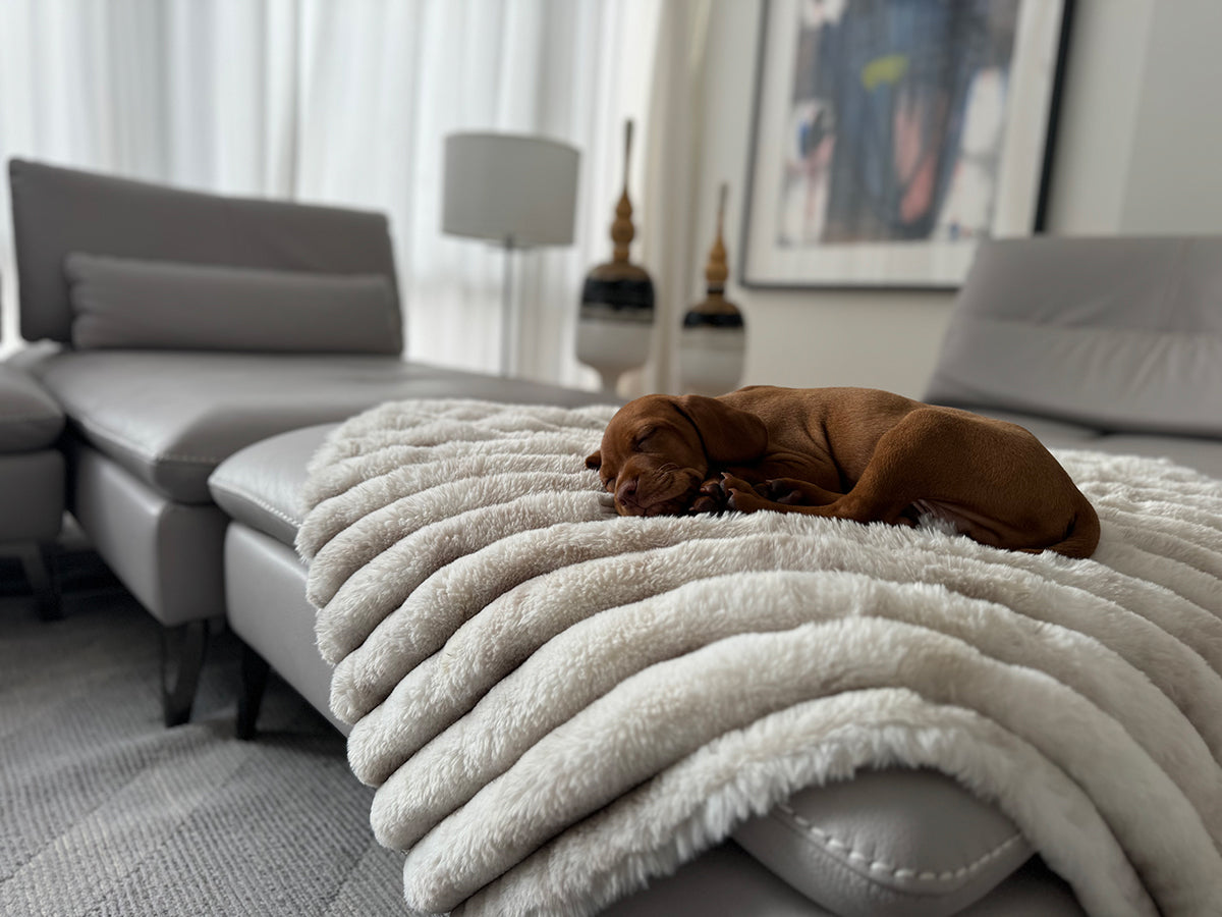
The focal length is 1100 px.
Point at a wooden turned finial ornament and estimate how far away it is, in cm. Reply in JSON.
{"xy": [616, 298], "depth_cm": 300.6}
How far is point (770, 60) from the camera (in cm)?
338.9
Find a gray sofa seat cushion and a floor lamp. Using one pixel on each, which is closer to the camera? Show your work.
Gray sofa seat cushion: at (237, 403), depth ≈ 163.3 cm
Floor lamp: at (509, 202), depth ≈ 287.2 cm
Comparison: 163.3 < 287.2
Answer: gray sofa seat cushion
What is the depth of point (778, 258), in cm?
337.7
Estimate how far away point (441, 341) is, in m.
3.39
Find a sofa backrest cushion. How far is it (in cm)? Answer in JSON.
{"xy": [173, 236], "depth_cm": 240.4}
